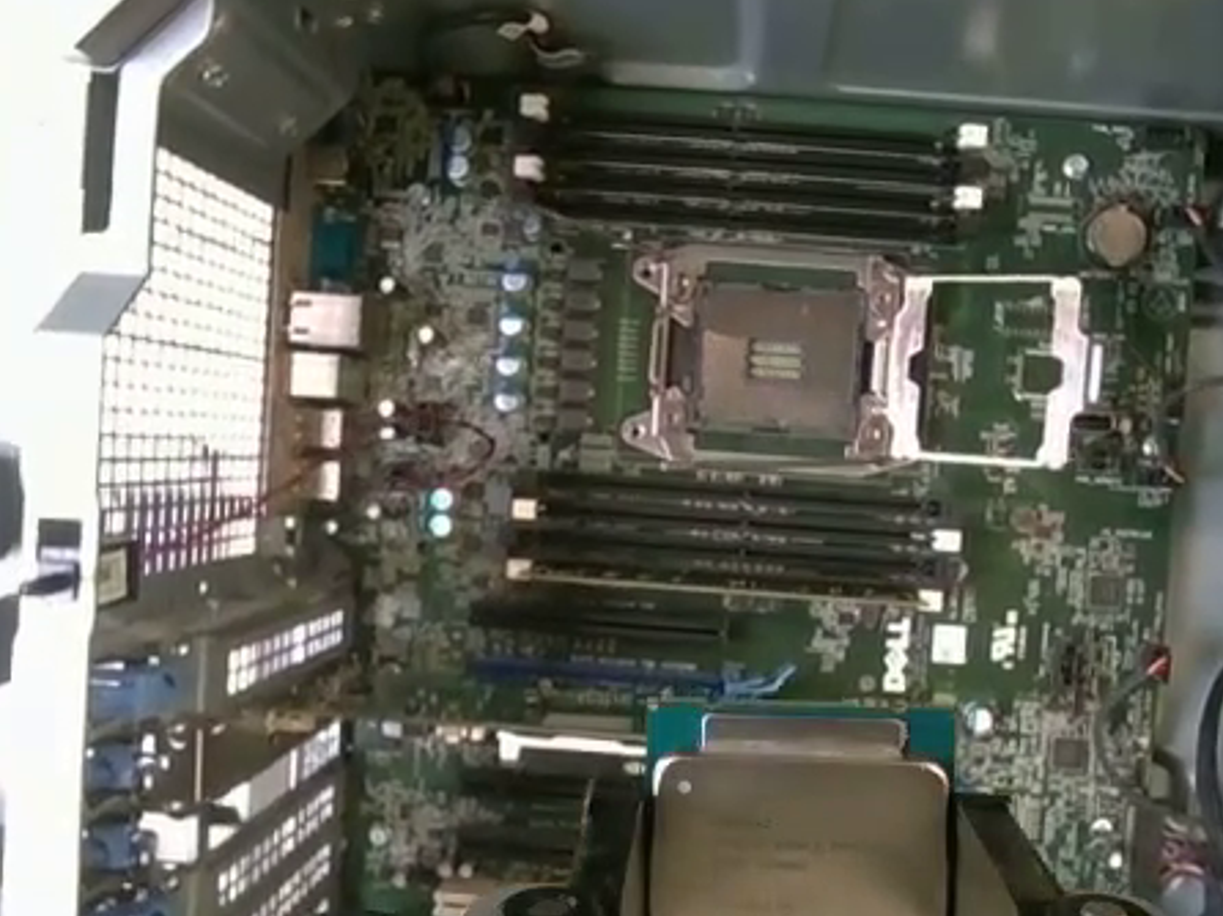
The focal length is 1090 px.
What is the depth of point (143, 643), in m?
0.271
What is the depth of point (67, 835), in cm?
24.1
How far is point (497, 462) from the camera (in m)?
0.381
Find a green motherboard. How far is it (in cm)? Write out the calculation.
Position in the image: (771, 399)
Endpoints: (356, 495), (1169, 525)
Span in pixels = √((1169 − 356)² + (525 − 495)²) = 814 px
Physical span ≈ 28.7 cm
Distance from the camera = focal length × physical span / span in pixels = 1090 × 28.7 / 814 = 38.4 cm
